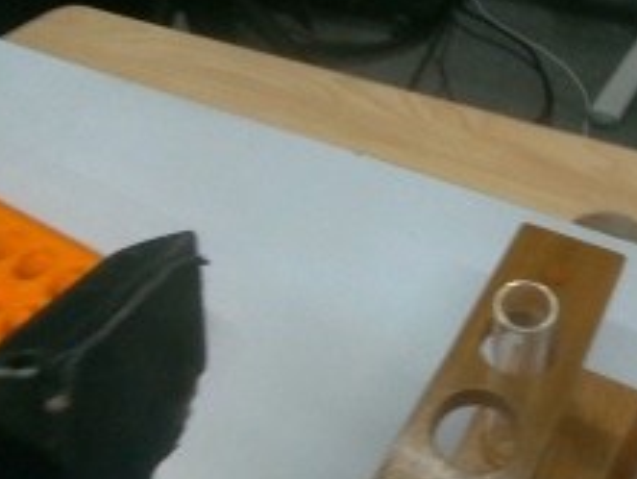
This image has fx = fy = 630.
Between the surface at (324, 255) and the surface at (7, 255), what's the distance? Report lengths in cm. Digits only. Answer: 14.2
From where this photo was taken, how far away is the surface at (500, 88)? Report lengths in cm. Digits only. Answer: 149.8
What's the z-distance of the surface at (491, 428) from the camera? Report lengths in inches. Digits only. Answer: 8.9
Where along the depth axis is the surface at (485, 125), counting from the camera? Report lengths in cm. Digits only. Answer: 40.9
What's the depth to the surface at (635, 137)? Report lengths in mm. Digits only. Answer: 1276
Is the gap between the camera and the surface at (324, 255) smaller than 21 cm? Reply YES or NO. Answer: NO
